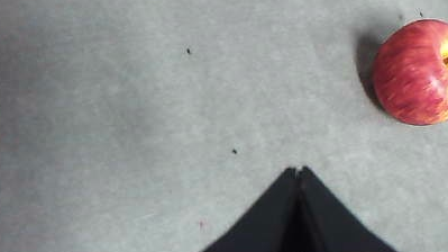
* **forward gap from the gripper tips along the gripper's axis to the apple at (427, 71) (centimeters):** 23
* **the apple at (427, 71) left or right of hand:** right
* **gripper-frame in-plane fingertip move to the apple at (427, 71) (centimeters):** 9 right, 5 down
